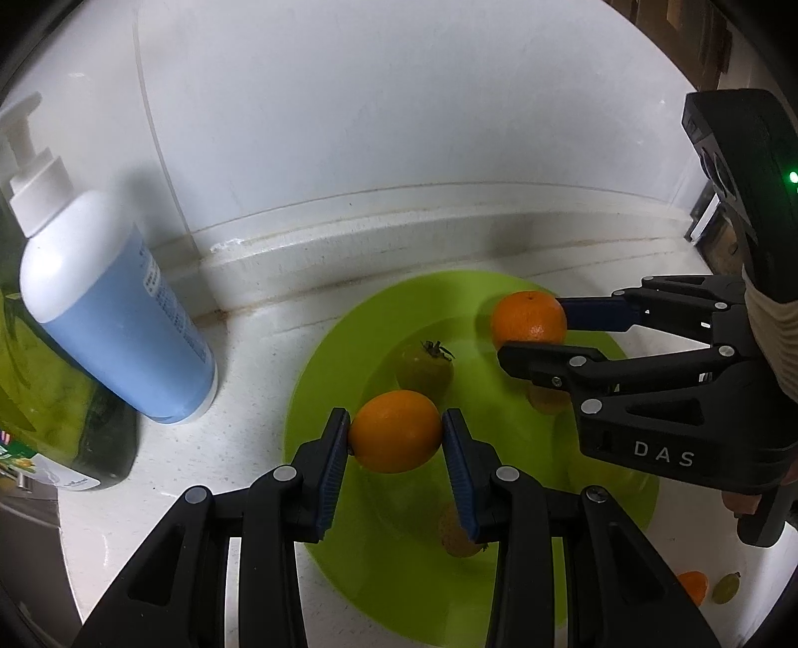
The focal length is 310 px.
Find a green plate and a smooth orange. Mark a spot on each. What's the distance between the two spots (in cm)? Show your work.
Green plate: pixel (383, 557), depth ~ 11.0 cm
Smooth orange: pixel (397, 430), depth ~ 10.6 cm
Offset in the image plane ~ 6.4 cm
Depth offset = 11.0 - 10.6 = 0.4 cm
Total distance = sqrt(offset in the image plane**2 + depth offset**2) = sqrt(6.4**2 + 0.4**2) = 6.4 cm
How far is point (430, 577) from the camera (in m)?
0.107
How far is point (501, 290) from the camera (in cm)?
19.7
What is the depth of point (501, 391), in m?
0.170
